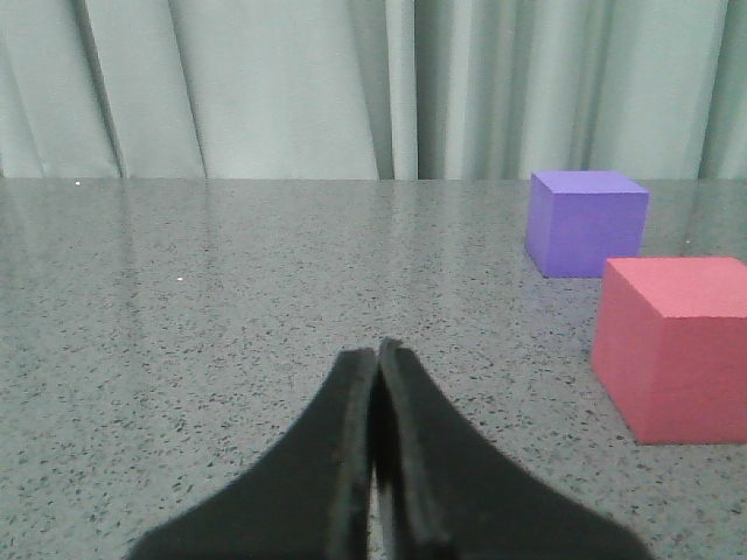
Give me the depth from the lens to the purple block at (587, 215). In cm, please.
37.4 centimetres
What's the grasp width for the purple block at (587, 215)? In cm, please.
7.9 centimetres
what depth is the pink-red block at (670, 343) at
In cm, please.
22.1 centimetres
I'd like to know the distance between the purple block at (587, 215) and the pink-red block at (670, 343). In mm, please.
166 millimetres
